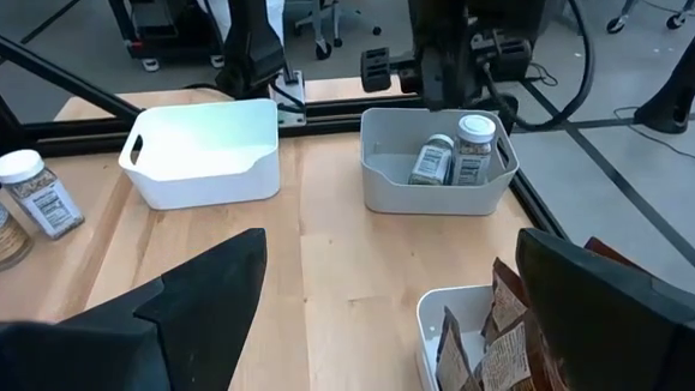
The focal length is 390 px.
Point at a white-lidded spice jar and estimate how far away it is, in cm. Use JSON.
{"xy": [34, 186], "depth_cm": 43.3}
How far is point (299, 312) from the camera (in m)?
0.411
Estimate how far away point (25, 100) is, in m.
2.263
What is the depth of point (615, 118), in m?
2.222
